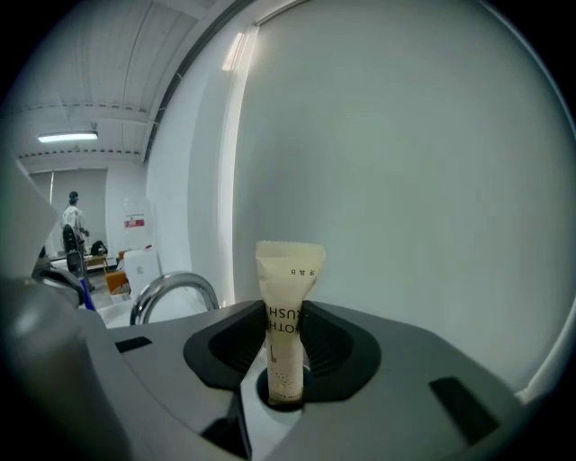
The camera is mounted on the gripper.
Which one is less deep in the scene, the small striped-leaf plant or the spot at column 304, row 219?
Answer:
Not in the image
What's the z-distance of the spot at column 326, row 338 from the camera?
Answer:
6.5 centimetres
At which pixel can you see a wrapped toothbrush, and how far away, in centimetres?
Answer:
column 286, row 314, 9.5 centimetres
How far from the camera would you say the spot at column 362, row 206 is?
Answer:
24.4 centimetres
